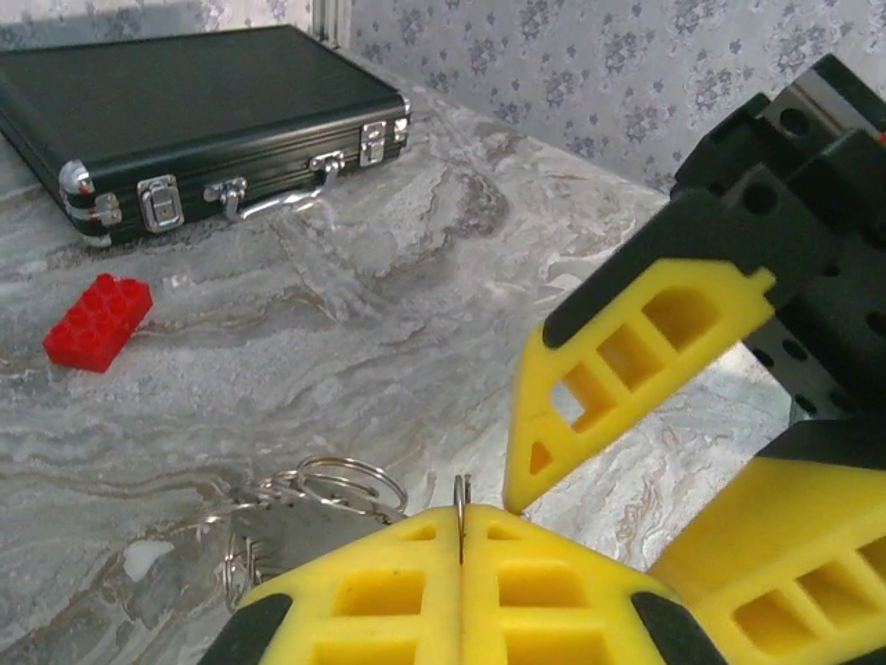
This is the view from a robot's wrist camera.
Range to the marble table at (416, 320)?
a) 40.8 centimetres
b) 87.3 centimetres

a)

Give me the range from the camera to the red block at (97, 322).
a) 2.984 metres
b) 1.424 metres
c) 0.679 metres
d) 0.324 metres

d)

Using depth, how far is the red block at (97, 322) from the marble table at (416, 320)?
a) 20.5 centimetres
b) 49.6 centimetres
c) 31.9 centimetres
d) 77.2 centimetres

a)

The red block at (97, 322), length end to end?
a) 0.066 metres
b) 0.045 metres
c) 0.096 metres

a)

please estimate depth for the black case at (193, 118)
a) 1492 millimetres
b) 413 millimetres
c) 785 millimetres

b)

